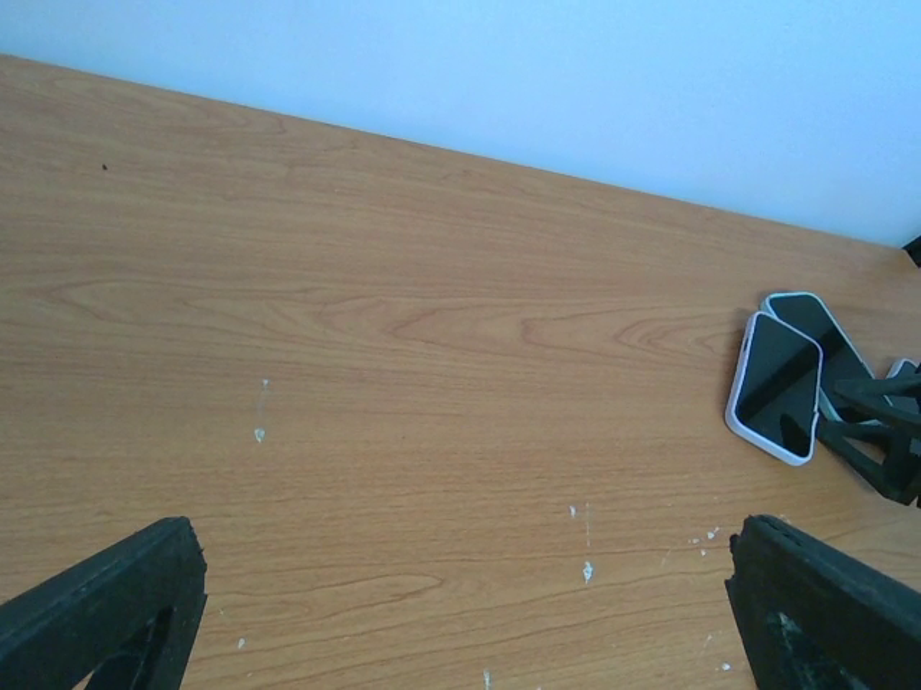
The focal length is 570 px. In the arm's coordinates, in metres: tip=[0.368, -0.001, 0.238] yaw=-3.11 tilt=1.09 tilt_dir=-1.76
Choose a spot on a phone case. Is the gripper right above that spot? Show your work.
Phone case: at (740, 430)
Where the gripper would land: (283, 673)
Error right in the image ≈ 0.334 m
Error up in the image ≈ 0.187 m
Image right, in the arm's axes = (cos(yaw), sin(yaw)) = (cos(-3.11), sin(-3.11)) = (-1.000, -0.032)
Image up, in the arm's axes = (-sin(yaw), cos(yaw)) = (0.032, -1.000)
Move = error right × image right + error up × image up = 0.334 × (-1.000, -0.032) + 0.187 × (0.032, -1.000) = (-0.328, -0.198) m
New position = tip + move = (0.368, -0.001) + (-0.328, -0.198) = (0.040, -0.199) m
Distance to move = √((-0.328)² + (-0.198)²) = 0.383 m
Lined up (within 0.02 m)? 0.383 ≥ 0.02, so no
